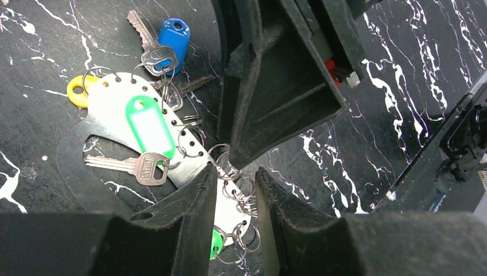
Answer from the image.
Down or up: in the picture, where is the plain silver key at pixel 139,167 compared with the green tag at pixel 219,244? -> Up.
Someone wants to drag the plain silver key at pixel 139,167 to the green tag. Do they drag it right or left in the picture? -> Right.
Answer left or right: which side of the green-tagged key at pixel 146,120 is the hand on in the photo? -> Right.
